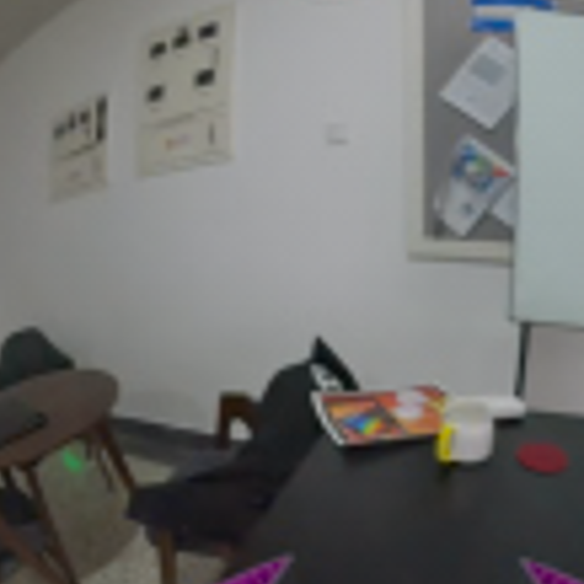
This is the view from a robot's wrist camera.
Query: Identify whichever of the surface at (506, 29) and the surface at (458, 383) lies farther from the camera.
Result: the surface at (458, 383)
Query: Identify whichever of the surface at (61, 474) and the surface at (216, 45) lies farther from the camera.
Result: the surface at (61, 474)
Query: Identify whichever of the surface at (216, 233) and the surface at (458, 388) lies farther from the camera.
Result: the surface at (216, 233)
